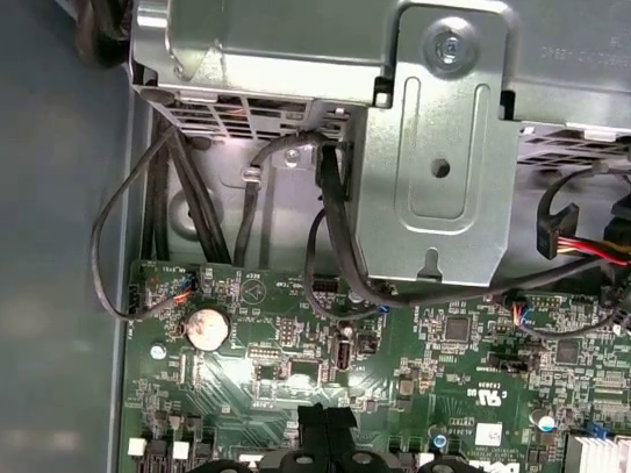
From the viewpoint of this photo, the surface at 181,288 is 0.201 meters away.
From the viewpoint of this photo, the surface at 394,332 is 0.229 meters away.
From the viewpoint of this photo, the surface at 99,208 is 0.183 meters away.
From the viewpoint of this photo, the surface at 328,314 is 0.224 meters away.
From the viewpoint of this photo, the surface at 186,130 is 0.212 meters away.
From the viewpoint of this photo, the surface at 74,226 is 0.164 meters away.
